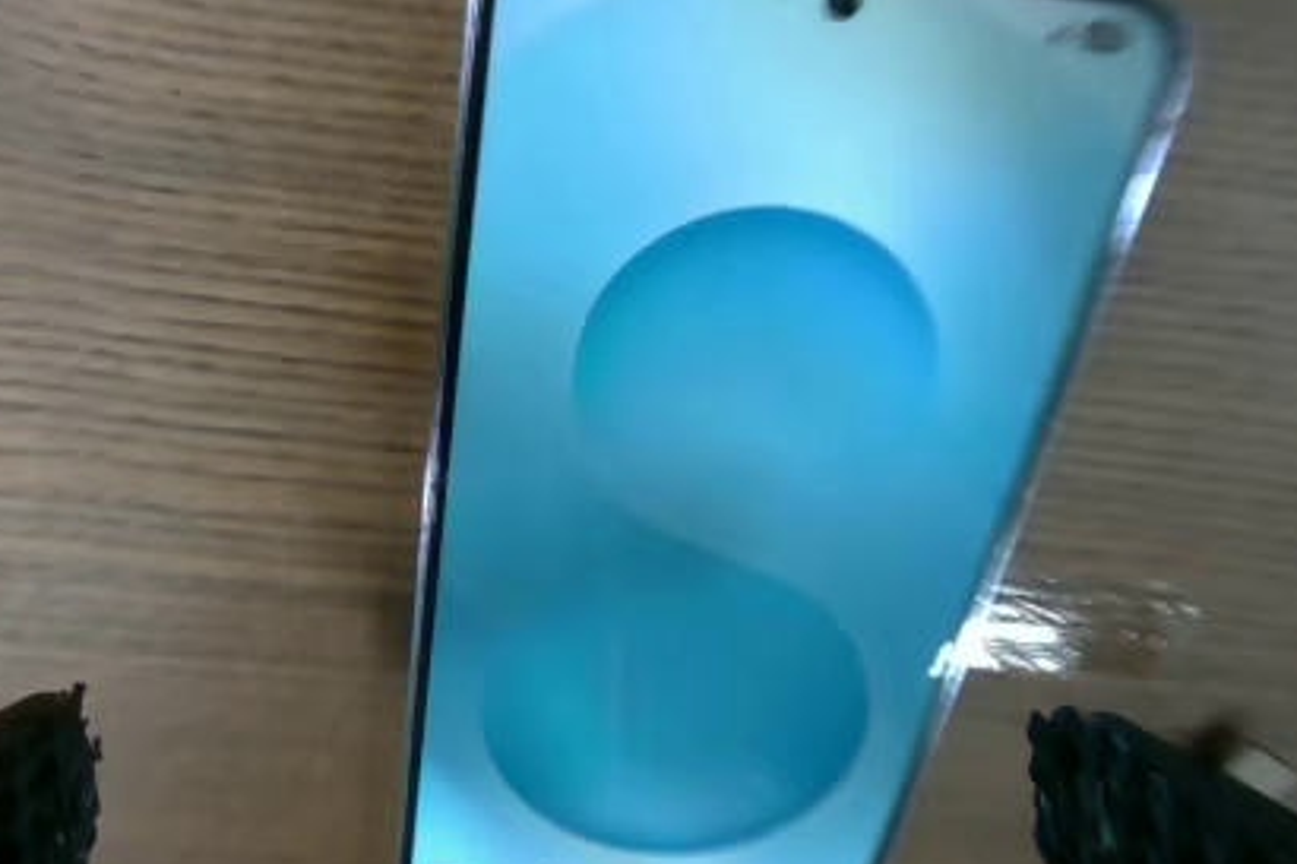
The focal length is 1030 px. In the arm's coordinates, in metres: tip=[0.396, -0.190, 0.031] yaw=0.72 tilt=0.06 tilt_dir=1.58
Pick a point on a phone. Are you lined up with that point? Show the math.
Phone: at (814, 140)
Going straight down, the gripper lands at: (569, 563)
Error right in the picture ≈ 0.025 m
Error up in the picture ≈ 0.051 m
Picture right, in the arm's axes = (cos(yaw), sin(yaw)) = (cos(0.72), sin(0.72)) = (0.752, 0.659)
Picture up, in the arm's axes = (-sin(yaw), cos(yaw)) = (-0.659, 0.752)
Move = error right × picture right + error up × picture up = 0.025 × (0.752, 0.659) + 0.051 × (-0.659, 0.752) = (-0.015, 0.055) m
Target = tip + move = (0.396, -0.190) + (-0.015, 0.055) = (0.381, -0.135) m
Length of the move = √((-0.015)² + 0.055²) = 0.057 m
Lined up (within 0.02 m)? 0.057 ≥ 0.02, so no
